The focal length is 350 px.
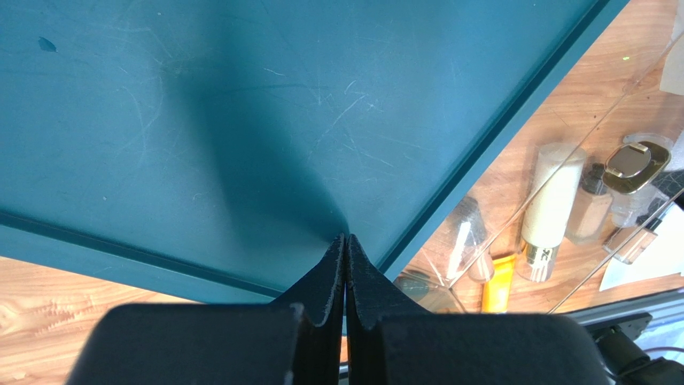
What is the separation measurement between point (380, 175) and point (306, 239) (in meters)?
0.042

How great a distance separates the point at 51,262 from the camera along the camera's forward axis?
120mm

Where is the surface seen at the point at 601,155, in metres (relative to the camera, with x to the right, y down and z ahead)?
(0.292, -0.046, 0.393)

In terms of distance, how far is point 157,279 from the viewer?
5.30 inches

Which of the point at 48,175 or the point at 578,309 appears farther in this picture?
the point at 578,309

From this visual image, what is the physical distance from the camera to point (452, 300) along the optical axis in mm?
456

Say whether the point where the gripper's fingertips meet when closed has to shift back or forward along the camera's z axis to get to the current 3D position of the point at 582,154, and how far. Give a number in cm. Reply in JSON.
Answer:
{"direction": "forward", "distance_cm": 19.7}

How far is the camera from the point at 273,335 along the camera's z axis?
33 millimetres

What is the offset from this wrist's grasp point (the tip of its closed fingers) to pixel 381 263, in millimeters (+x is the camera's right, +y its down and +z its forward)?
(18, 14, 19)

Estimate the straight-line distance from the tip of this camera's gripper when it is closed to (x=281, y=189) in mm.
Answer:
35

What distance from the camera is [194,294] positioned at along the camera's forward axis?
5.60 inches

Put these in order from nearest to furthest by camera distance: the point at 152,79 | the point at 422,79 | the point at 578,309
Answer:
the point at 152,79, the point at 422,79, the point at 578,309

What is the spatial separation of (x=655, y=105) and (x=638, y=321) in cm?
43.6

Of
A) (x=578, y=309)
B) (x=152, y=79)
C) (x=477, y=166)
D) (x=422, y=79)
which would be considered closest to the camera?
(x=152, y=79)

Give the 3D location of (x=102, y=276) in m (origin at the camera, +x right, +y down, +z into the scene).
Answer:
(-0.091, 0.030, 0.128)

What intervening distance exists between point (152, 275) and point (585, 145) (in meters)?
0.426

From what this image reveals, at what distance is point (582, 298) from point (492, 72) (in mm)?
561

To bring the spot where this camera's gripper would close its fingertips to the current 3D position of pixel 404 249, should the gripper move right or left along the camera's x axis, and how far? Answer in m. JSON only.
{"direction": "right", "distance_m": 0.028}

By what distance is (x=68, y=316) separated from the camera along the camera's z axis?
323 millimetres

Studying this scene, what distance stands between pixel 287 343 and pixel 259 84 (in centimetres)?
9.9

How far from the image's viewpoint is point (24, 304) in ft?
1.002

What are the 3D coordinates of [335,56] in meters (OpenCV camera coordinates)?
(-0.004, -0.047, 0.116)

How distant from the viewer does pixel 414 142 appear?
0.462 ft

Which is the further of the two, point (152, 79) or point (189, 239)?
point (189, 239)

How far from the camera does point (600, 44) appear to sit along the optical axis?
0.318m

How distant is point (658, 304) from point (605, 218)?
333mm

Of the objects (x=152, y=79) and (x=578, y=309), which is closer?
(x=152, y=79)
